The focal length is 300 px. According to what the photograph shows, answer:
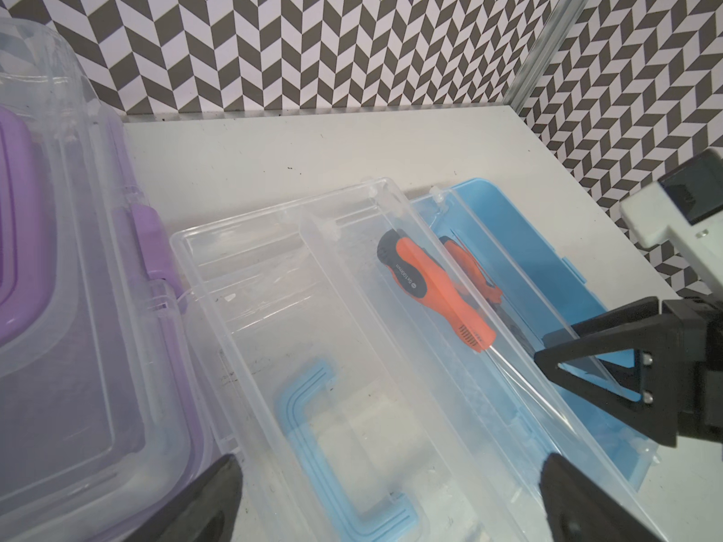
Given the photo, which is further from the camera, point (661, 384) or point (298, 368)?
point (298, 368)

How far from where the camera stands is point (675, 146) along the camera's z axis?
0.490 meters

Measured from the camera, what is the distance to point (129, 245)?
0.149 m

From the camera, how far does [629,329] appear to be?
17.3cm

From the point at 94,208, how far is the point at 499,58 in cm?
67.2

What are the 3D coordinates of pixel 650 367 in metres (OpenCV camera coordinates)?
(0.161, 0.050, 0.163)

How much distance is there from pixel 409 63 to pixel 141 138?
1.307 feet

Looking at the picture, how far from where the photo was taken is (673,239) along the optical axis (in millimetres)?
169

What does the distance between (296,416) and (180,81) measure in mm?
378

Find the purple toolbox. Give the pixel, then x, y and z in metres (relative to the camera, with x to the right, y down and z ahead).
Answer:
[12, 235], at (-0.146, -0.014, 0.130)

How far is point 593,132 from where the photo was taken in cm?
58.4

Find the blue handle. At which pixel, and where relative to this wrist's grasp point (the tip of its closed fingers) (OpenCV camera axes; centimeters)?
(305, 446), offset (-4.4, 7.2, 13.4)

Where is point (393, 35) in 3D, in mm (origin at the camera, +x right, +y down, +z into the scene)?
(48, -322, 453)

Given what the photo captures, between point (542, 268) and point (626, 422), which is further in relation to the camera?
point (542, 268)

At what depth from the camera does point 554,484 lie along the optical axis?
7.5 centimetres

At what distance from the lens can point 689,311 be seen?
0.164 meters

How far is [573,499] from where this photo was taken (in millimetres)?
67

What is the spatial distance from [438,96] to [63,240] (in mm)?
591

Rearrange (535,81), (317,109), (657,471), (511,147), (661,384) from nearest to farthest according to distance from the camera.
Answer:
1. (661,384)
2. (657,471)
3. (317,109)
4. (511,147)
5. (535,81)
